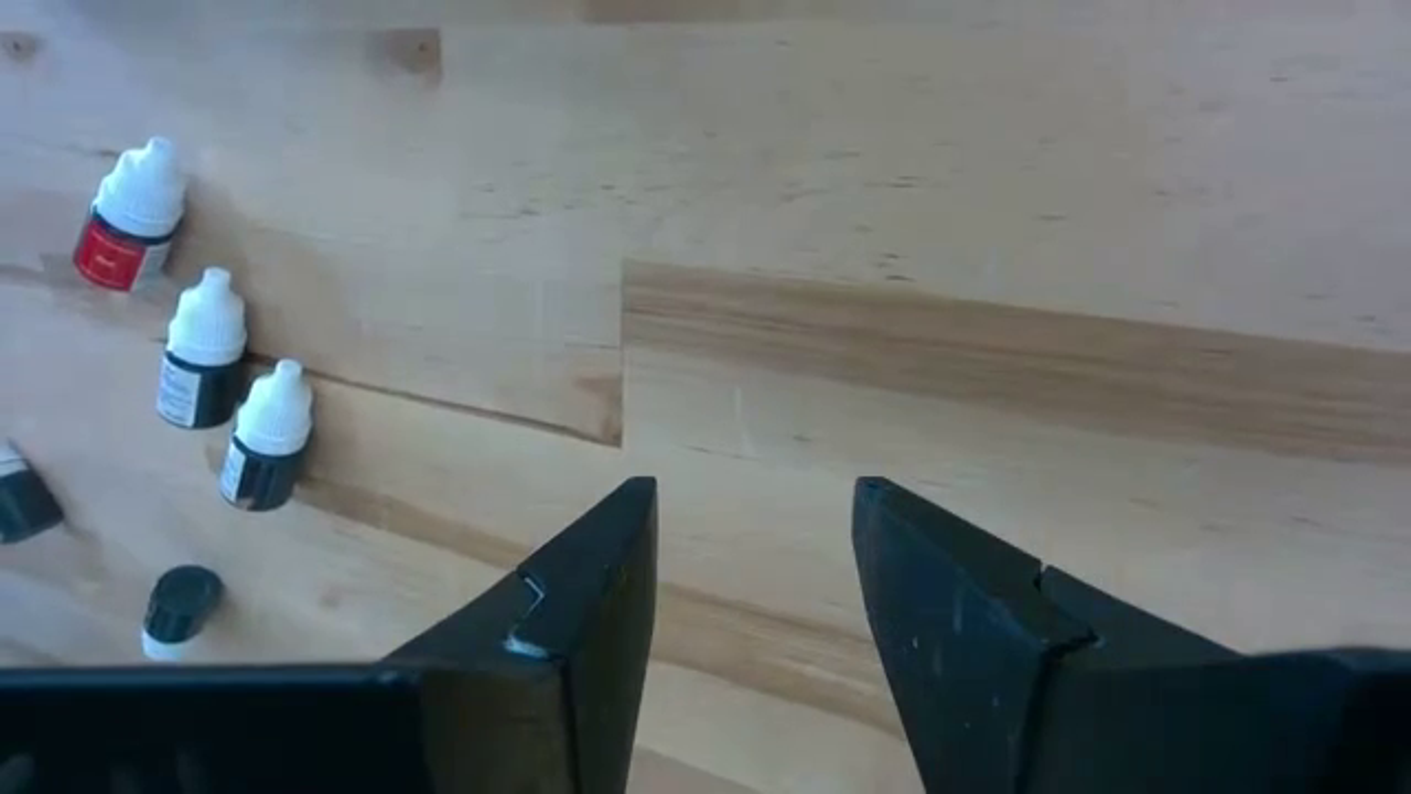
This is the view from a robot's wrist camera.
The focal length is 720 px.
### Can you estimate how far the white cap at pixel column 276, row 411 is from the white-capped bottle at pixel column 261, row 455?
0.5 in

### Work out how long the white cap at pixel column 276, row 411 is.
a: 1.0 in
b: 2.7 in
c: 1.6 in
a: 1.0 in

